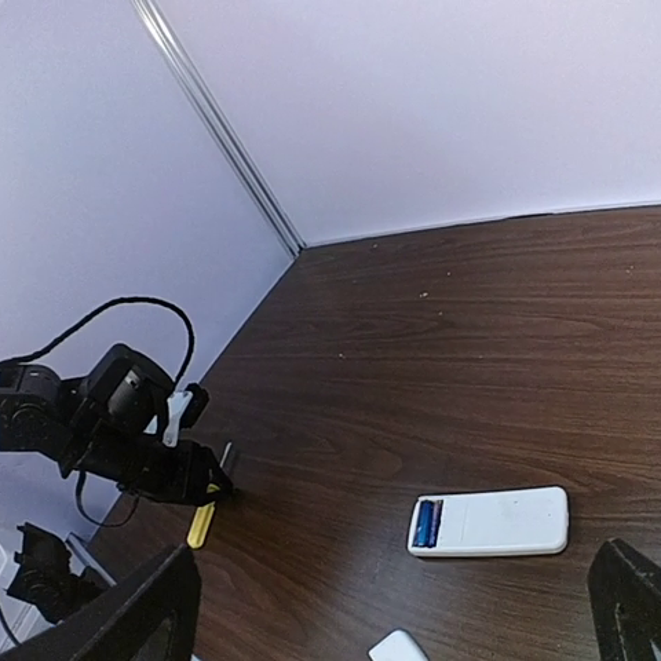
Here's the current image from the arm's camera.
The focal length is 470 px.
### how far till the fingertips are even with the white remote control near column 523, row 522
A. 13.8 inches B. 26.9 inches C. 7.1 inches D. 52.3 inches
C. 7.1 inches

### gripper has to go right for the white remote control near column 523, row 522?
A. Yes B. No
A. Yes

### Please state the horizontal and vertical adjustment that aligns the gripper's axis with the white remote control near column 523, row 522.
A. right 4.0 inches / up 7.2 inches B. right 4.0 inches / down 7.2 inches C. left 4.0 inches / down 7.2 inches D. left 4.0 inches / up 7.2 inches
B. right 4.0 inches / down 7.2 inches

